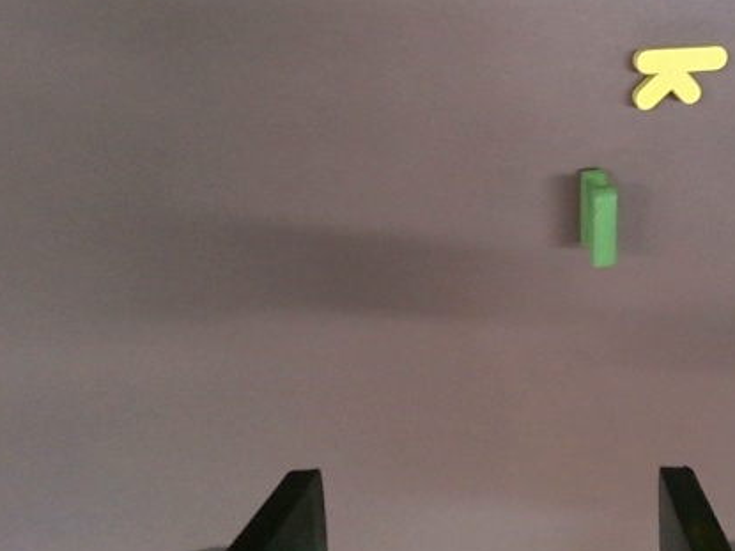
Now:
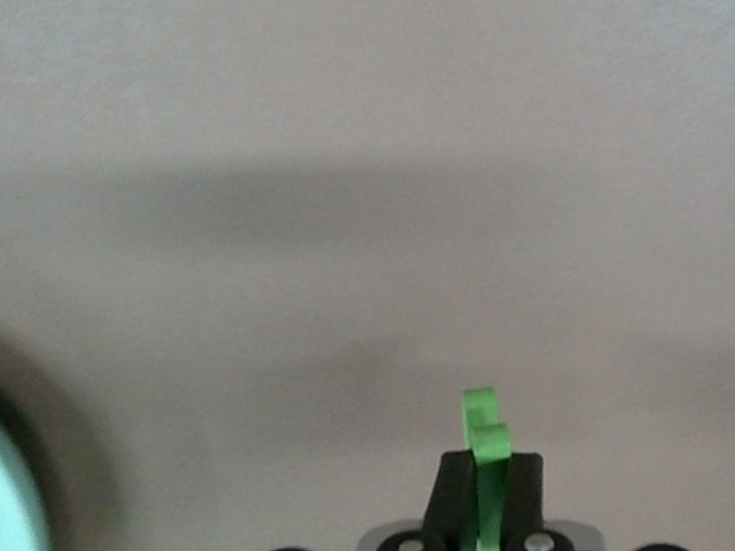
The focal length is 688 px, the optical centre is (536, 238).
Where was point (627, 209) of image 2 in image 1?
[429, 35]
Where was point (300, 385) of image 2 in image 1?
[79, 166]
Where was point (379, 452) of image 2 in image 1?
[163, 244]
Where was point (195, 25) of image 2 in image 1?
out of view
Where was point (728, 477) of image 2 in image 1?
[502, 308]
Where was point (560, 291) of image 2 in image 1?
[355, 108]
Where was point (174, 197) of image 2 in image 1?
out of view
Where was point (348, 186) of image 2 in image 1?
out of view
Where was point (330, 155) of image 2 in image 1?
out of view
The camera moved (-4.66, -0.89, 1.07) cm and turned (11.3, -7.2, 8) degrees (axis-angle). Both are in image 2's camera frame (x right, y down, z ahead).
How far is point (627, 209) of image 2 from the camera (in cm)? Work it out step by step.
Same point in image 1: (429, 35)
Lens distortion: small
Corrected for the turn = (429, 35) rotated by (-11.3, 7.2, -8) degrees = (502, 188)
Shift in x = 502 - 627 = -125 px
Pixels from centre = 502 - 536 = -34 px
Depth = (focal length × move right - pixels from centre × move ahead) / shift = (688 × (-4.66) - (-34) × 1.07) / (-125) = (-3206.08 - (-36.38)) / (-125) = -3169.7 / (-125) = 25.4 cm
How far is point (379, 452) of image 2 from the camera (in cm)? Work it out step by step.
Same point in image 1: (163, 244)
Lens distortion: small
Corrected for the turn = (163, 244) rotated by (-11.3, 7.2, -8) degrees = (273, 422)
Shift in x = 273 - 379 = -106 px
Pixels from centre = 273 - 536 = -263 px
Depth = (focal length × move right - pixels from centre × move ahead) / shift = (688 × (-4.66) - (-263) × 1.07) / (-106) = (-3206.08 - (-281.41)) / (-106) = -2924.67 / (-106) = 27.6 cm
